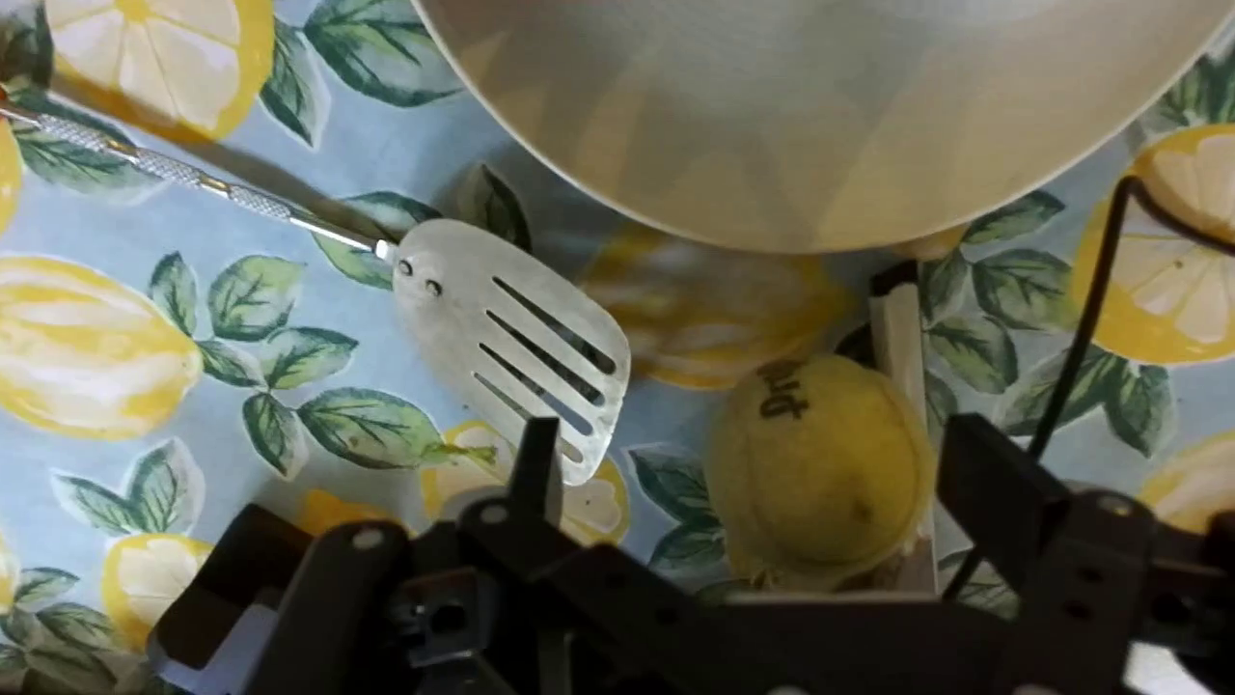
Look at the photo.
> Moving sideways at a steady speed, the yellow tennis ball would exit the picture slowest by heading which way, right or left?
Left.
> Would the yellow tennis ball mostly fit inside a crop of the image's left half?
No.
